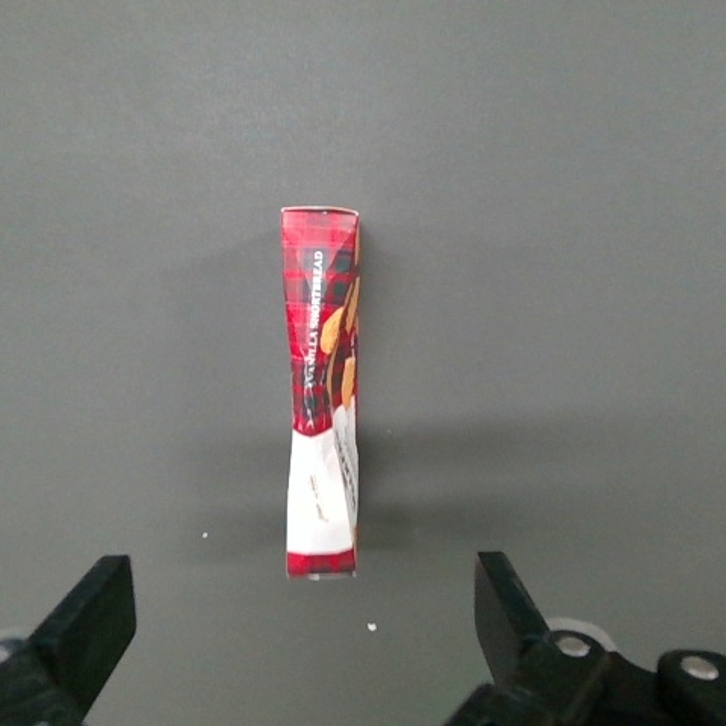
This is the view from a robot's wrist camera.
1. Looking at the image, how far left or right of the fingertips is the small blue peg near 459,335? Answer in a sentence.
I'd need a view that shows the small blue peg, and this one doesn't.
